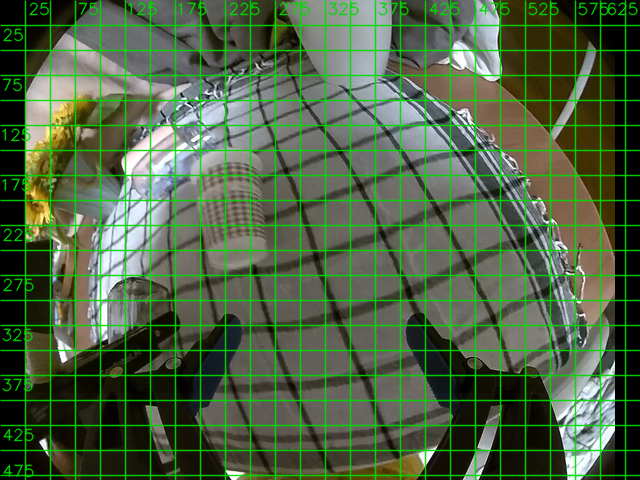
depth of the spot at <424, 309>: 6.2 inches.
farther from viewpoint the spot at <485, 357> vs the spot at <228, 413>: The spot at <228, 413>.
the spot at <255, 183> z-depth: 7.6 inches.
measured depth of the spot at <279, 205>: 8.4 inches.
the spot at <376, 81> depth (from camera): 9.6 inches.
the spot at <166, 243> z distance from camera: 9.5 inches.
